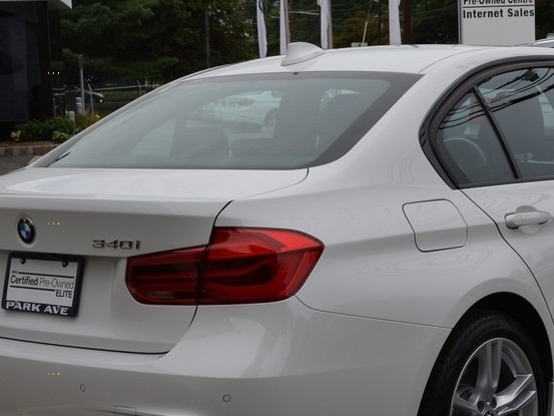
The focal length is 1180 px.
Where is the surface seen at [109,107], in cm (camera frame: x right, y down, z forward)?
(-757, -453, 5438)

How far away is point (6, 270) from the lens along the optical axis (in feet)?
12.2

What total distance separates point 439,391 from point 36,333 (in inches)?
48.2

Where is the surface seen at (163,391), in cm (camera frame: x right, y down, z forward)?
(-31, 50, 322)

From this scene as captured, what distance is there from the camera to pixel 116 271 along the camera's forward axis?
3.41 meters

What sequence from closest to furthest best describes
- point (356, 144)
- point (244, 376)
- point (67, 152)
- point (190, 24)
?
point (244, 376)
point (356, 144)
point (67, 152)
point (190, 24)

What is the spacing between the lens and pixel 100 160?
417cm

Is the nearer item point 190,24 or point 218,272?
point 218,272

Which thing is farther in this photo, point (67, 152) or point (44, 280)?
point (67, 152)

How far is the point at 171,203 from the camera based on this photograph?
11.0 ft

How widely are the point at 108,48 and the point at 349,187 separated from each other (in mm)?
69439

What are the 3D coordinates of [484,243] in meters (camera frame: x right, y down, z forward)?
(0.68, 0.11, 3.82)

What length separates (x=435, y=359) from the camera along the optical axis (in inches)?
140

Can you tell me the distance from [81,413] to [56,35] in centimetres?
3170

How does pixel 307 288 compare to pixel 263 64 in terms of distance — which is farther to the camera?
pixel 263 64

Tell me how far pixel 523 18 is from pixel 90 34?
5188 cm

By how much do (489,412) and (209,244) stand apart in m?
1.21

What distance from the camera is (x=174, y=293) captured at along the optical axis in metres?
3.30

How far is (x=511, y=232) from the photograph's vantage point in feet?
13.0

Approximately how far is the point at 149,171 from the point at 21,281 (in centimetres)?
53

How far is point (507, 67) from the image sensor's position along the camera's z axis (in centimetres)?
446

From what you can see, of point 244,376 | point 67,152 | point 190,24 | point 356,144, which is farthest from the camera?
point 190,24

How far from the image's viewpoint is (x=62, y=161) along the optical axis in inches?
170
